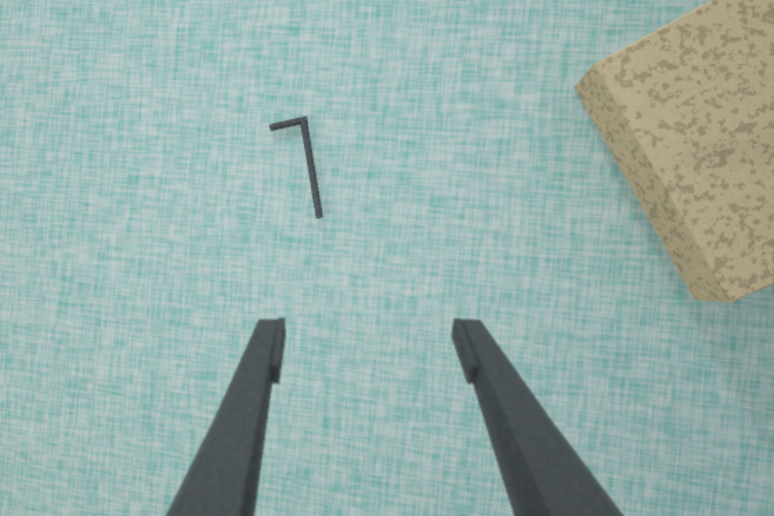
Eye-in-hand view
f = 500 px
* **in-plane offset from the gripper's centerline to the surface at (440,129):** right 4.3 centimetres; up 2.0 centimetres
* **in-plane offset from the gripper's centerline to the hex key near (308,157):** left 2.2 centimetres; up 0.6 centimetres
* **in-plane offset from the gripper's centerline to the surface at (603,157):** right 11.6 centimetres; up 1.2 centimetres
* **the surface at (440,129) approach-axis distance ahead of gripper:** 13.6 centimetres
